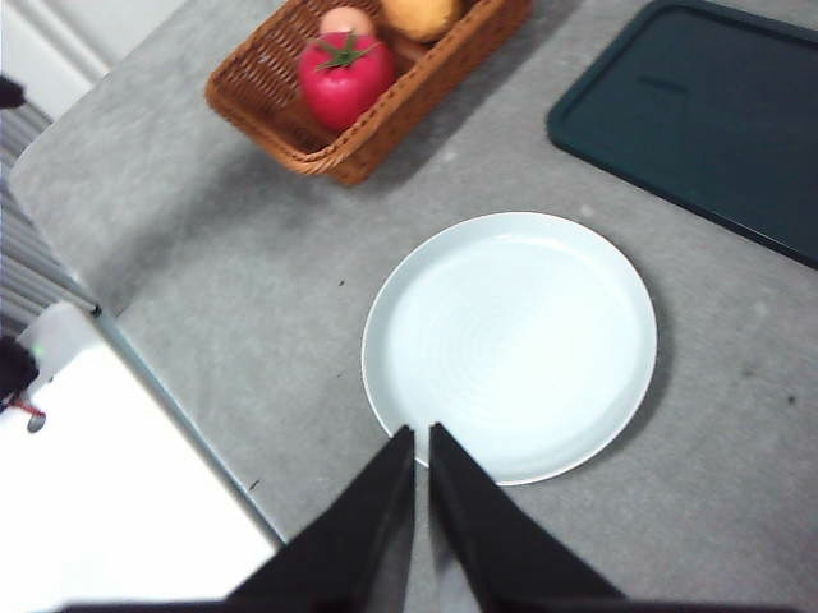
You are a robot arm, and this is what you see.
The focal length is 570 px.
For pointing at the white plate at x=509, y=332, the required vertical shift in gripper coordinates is down.
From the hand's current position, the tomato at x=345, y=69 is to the left.
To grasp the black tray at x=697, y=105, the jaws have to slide right.
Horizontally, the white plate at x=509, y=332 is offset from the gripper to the right.
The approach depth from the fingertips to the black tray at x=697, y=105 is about 0.325 metres.
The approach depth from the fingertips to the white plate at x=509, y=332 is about 0.240 metres.
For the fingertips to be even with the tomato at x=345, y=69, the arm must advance 0.398 metres.
